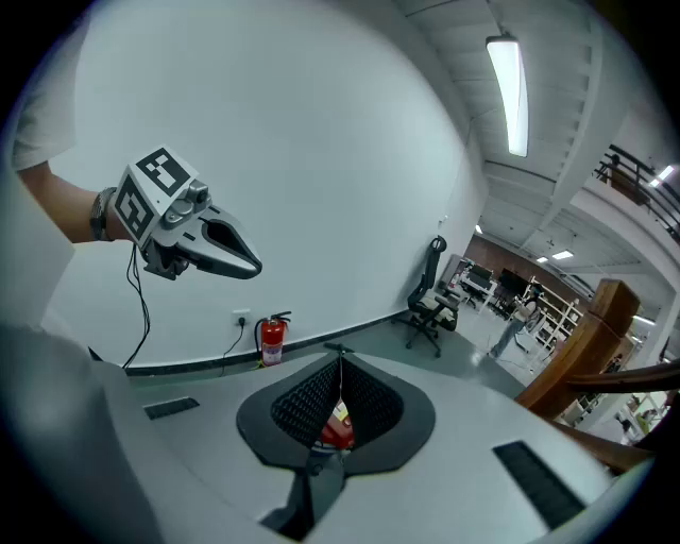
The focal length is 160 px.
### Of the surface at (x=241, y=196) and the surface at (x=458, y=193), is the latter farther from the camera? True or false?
true

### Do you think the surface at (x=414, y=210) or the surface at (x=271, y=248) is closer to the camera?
the surface at (x=271, y=248)

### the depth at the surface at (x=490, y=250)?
roughly 445.6 centimetres

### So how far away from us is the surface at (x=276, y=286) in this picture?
roughly 81.6 centimetres

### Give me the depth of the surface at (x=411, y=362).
roughly 137.0 centimetres

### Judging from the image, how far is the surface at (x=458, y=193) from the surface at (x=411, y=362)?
roughly 192.0 centimetres

